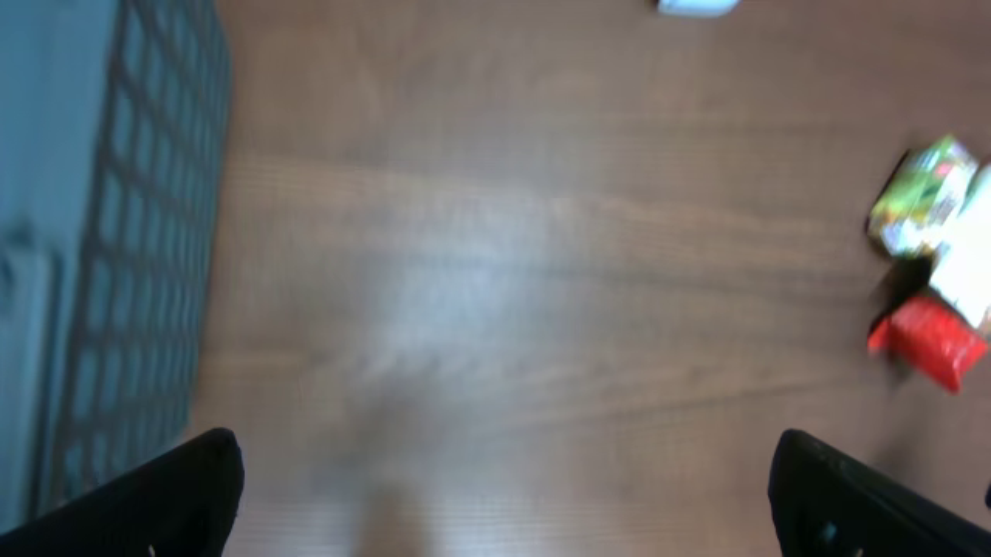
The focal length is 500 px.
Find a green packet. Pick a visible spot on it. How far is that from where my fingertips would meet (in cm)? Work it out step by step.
Where the fingertips would meet: at (493, 457), depth ≈ 9.5 cm
Green packet: at (917, 208), depth ≈ 53.4 cm
Forward = object depth − fingertip depth = 53.4 − 9.5 = 43.9 cm
Right of the fingertips ≈ 45.1 cm
Down from the fingertips ≈ -11.1 cm
Total distance = √(forward² + right² + down²) = √(43.9² + 45.1² + (-11.1)²) = 63.9 cm
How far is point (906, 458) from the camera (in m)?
0.536
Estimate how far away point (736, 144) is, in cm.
53.0
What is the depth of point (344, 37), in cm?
45.0
